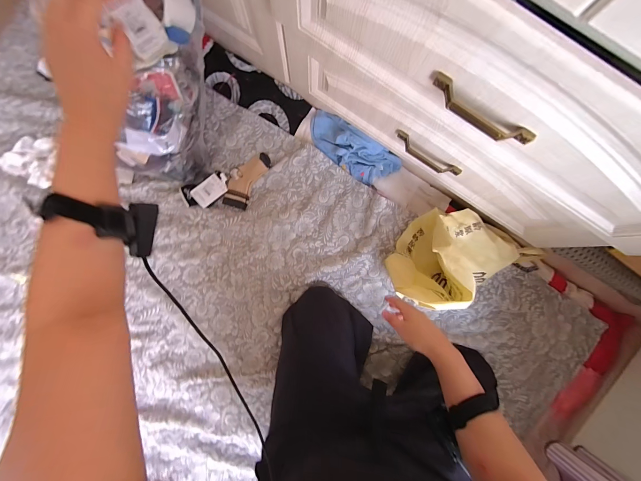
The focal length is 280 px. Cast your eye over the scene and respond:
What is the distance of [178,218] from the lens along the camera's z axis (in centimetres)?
77.6

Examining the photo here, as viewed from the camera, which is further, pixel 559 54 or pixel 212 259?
pixel 212 259

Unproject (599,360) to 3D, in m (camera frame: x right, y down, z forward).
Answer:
(0.856, 0.369, 0.862)

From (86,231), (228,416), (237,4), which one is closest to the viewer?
(86,231)

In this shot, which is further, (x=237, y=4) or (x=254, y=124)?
(x=254, y=124)

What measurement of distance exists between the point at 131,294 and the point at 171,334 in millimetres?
152

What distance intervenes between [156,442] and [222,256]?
53.2cm

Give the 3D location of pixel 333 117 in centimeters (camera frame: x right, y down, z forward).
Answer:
(3.6, -33.4, 76.5)

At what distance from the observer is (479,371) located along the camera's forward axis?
29.41 inches

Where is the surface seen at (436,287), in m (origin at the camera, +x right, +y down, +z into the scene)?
(0.274, 0.112, 0.666)

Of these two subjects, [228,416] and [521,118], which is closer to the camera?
[521,118]

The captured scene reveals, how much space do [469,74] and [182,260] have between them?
29.14 inches

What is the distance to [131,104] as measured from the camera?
0.543m

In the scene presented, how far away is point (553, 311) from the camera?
77.3cm

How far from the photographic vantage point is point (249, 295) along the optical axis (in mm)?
760

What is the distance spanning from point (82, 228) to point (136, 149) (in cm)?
42.8

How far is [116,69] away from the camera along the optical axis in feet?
0.946

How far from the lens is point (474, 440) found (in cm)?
38.1

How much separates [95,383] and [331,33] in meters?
0.540

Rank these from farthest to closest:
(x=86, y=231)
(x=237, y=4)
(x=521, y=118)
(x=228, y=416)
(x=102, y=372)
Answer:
(x=228, y=416) → (x=237, y=4) → (x=521, y=118) → (x=86, y=231) → (x=102, y=372)

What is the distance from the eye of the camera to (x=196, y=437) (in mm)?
749

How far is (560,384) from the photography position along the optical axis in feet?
2.582

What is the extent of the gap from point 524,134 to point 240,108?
677 mm
